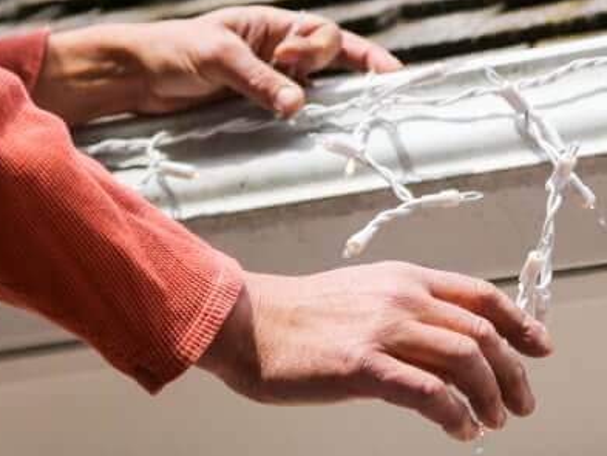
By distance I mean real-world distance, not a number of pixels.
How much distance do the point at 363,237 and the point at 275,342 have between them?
1.17ft

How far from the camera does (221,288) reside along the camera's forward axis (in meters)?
1.84

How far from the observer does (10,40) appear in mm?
2598

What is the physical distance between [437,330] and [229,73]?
2.36ft

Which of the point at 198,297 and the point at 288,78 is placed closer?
the point at 198,297

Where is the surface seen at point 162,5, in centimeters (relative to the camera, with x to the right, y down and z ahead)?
(-23, -36, 344)

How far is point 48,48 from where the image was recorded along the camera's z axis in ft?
8.48

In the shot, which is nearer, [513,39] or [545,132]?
[545,132]

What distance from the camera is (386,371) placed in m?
1.76

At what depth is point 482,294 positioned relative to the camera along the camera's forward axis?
1843mm

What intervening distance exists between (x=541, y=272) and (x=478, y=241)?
15 centimetres

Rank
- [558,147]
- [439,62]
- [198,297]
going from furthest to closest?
[439,62], [558,147], [198,297]

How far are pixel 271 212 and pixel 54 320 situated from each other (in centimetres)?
47

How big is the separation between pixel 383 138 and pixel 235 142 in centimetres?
19

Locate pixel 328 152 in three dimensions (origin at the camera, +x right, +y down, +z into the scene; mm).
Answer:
(27, -82, 2292)

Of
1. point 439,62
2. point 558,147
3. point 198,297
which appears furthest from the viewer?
point 439,62

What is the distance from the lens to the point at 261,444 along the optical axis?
98.1 inches

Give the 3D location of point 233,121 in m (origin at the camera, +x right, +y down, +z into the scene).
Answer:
(-0.08, -0.12, 2.42)

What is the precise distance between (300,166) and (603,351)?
39cm

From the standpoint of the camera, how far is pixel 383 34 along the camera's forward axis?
114 inches

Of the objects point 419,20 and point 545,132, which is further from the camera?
point 419,20

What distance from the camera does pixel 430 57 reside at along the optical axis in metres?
2.78

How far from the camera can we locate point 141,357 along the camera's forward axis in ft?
5.97
